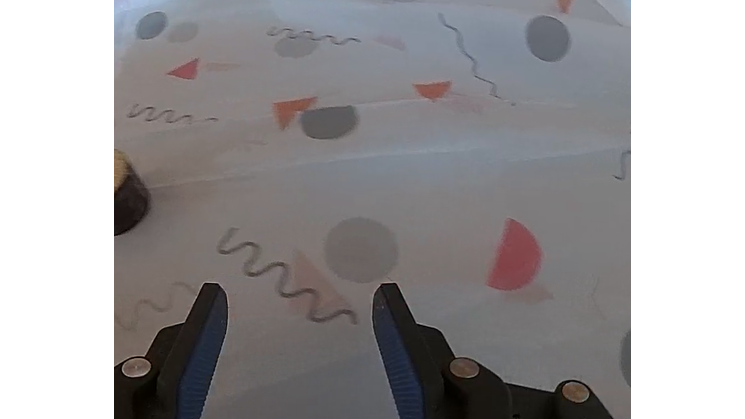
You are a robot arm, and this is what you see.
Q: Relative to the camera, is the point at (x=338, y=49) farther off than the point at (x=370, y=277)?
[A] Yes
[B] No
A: A
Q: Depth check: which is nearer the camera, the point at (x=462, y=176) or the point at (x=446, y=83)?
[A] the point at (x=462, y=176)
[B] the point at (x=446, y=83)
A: A
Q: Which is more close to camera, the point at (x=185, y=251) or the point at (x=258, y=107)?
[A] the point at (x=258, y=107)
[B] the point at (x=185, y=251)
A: B
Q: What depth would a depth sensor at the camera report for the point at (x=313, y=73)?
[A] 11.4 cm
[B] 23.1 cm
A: B
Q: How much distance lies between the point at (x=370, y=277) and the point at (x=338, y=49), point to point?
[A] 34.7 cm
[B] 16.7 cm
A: B
